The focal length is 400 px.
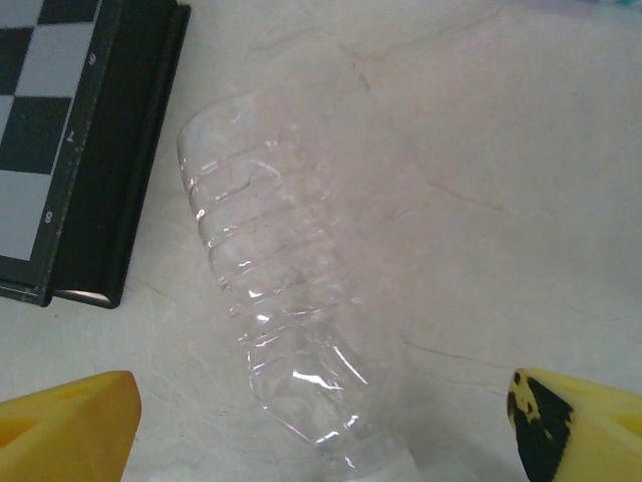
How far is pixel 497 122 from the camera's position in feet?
0.55

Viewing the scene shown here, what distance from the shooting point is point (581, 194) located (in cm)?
15.4

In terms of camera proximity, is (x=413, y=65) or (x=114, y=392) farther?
(x=413, y=65)

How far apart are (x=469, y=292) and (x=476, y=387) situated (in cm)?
3.6

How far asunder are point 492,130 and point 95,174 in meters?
0.18

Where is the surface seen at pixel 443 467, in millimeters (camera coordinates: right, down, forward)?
(49, 86, 150)

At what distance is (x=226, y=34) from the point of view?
22.0 cm

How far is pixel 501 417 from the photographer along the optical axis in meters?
0.15

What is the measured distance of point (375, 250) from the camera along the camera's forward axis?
17.3 centimetres

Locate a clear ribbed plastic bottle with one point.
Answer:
(291, 291)

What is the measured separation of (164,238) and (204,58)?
10.4 centimetres

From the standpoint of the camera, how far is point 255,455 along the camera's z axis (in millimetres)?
172

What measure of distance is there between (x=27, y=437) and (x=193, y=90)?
0.20 meters

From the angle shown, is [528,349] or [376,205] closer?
[528,349]

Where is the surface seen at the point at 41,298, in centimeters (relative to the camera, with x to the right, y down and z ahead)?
(-11.9, 2.4, 17.0)

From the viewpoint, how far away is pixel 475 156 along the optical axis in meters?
0.17

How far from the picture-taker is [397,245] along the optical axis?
0.17 metres
